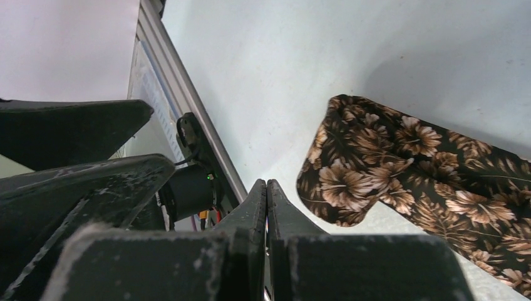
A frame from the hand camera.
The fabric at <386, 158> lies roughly 6.3 centimeters from the fingertips.
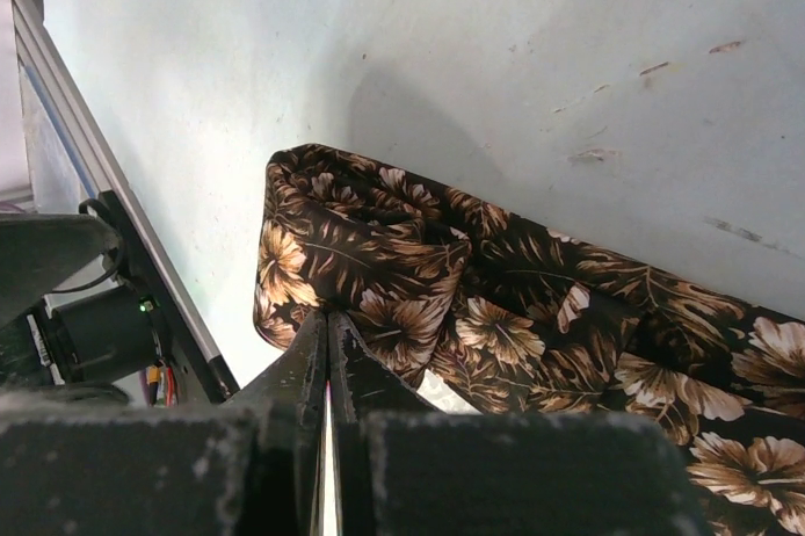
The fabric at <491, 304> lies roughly 4.7 centimeters from the fingertips.
